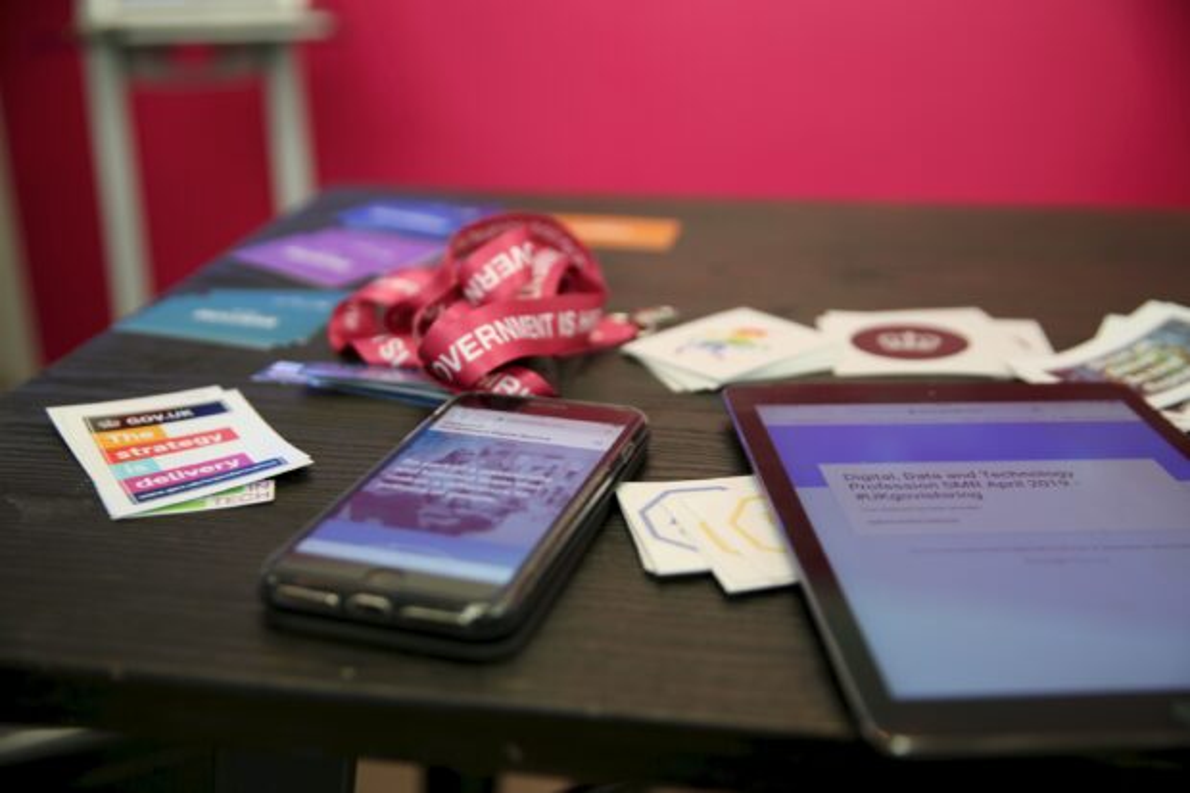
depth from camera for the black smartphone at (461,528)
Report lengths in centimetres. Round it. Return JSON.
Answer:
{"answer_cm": 53}
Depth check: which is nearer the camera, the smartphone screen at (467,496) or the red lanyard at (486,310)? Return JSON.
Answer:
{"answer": "smartphone screen"}
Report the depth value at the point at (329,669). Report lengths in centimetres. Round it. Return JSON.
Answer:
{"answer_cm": 50}
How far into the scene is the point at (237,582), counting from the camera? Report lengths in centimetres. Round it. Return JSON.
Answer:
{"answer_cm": 53}
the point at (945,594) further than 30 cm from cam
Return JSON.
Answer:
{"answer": true}
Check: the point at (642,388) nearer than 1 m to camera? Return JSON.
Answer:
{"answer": true}
